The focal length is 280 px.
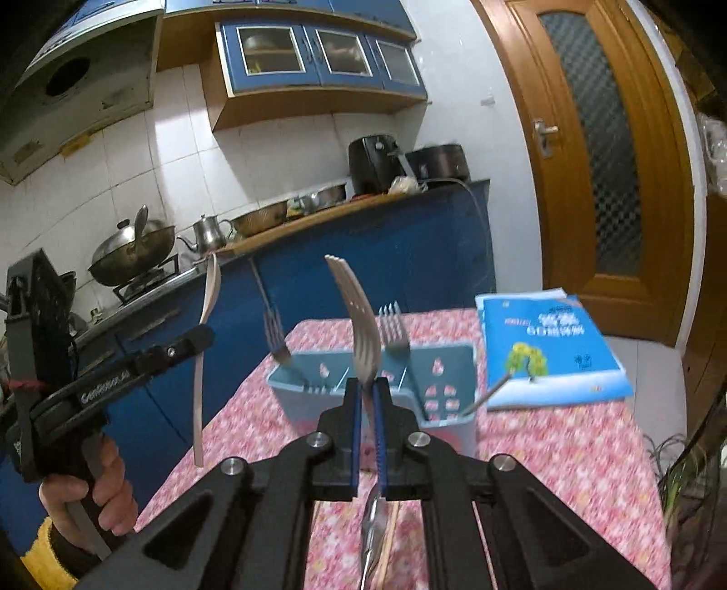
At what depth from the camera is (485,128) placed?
43.00 inches

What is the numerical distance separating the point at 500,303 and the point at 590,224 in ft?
3.066

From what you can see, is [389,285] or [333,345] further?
[389,285]

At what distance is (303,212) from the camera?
1.046 meters

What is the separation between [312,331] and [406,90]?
1329 mm

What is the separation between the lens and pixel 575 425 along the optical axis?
21.6cm

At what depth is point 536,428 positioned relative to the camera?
0.237 metres

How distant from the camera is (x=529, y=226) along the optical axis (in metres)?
1.206

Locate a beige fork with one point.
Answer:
[361, 327]

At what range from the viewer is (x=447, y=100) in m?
1.135

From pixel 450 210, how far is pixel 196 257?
1059 millimetres

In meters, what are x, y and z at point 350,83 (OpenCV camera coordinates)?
(-0.060, -0.979, 0.872)

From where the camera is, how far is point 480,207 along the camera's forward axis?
1.261 m

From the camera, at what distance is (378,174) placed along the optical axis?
105.7 cm

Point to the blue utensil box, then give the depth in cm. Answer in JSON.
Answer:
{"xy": [455, 363], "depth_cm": 24.2}

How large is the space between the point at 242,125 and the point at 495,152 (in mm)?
1219

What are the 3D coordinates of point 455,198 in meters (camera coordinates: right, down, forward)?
(0.403, -0.516, 1.104)

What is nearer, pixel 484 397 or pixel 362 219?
pixel 484 397

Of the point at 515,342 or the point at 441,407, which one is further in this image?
the point at 515,342
